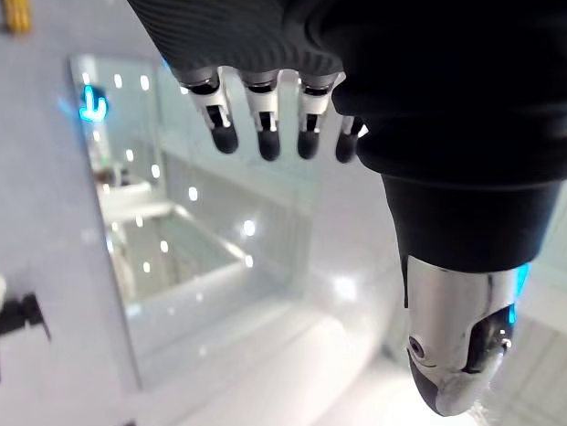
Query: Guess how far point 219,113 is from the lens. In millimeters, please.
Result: It's 129 millimeters away.
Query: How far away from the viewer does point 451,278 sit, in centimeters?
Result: The depth is 6.2 centimeters.
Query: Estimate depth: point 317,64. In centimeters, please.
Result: Close to 7.8 centimeters.
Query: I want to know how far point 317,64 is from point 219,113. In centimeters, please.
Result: Straight line: 6.4 centimeters.
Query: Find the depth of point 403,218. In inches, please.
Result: It's roughly 2.6 inches from the lens.
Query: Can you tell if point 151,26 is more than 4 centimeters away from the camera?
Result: Yes
